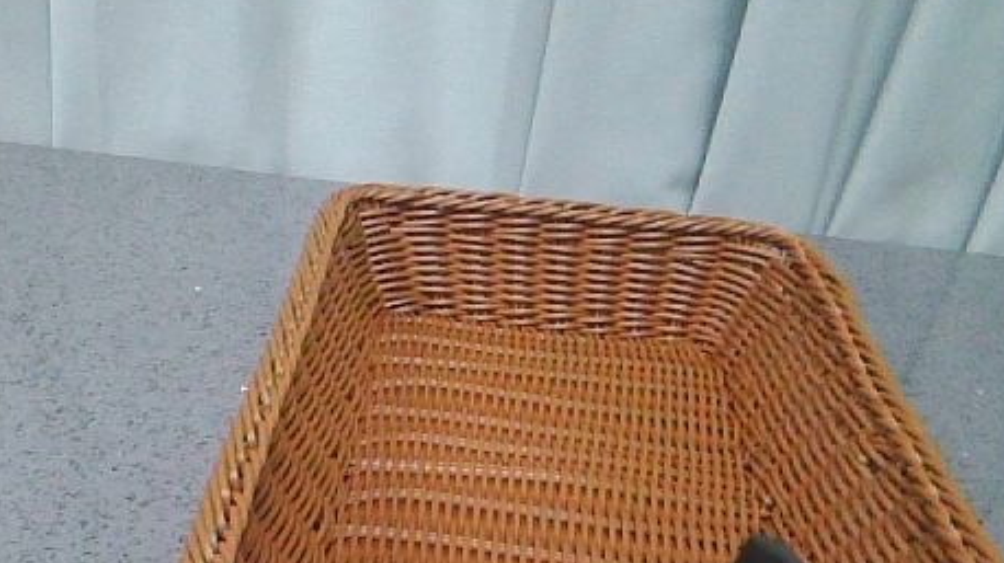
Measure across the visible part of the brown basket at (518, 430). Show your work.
Actual span ≈ 24.0 cm
Edges: (223, 455), (985, 538)
Span in pixels = √((985 − 223)² + (538 − 455)²) = 767 px
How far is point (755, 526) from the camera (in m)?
0.424
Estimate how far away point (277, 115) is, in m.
0.713
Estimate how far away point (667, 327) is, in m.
0.546
